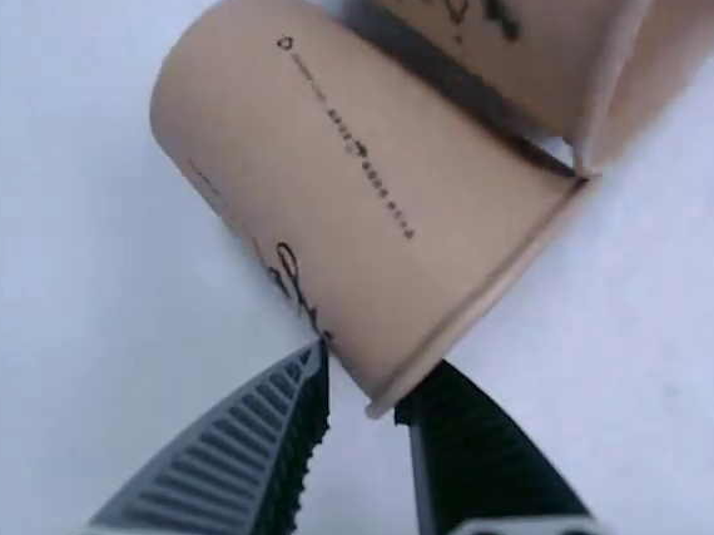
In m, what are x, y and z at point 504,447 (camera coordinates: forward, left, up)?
(0.097, -0.025, -0.031)

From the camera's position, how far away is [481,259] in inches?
3.91

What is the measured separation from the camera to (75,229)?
8.36 inches

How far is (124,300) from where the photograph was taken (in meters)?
0.214

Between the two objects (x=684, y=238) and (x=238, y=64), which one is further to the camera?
(x=684, y=238)

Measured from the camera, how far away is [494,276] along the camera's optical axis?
0.098 metres

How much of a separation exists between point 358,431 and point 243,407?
94 mm

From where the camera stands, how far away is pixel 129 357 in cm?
22.1

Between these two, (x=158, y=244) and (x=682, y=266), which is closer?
(x=682, y=266)

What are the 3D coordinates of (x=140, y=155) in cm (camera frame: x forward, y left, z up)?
(19.3, 7.4, 3.8)

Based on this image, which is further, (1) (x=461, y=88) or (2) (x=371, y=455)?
(2) (x=371, y=455)

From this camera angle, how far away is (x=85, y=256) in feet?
0.703

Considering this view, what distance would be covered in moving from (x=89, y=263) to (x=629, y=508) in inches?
7.89

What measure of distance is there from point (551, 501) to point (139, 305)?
0.558 feet

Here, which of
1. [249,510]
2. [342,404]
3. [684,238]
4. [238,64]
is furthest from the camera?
[342,404]

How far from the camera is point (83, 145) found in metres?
0.200

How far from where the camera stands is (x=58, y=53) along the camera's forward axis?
0.192 m

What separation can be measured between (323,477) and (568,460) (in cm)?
8.4

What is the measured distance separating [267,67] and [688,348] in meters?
0.129

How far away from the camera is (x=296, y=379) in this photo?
0.119 m

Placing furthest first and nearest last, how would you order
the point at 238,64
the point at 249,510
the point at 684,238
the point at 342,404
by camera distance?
the point at 342,404 > the point at 684,238 > the point at 238,64 > the point at 249,510

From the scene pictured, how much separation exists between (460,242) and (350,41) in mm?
58

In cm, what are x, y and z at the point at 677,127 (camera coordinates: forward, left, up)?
(13.8, -7.8, 3.4)
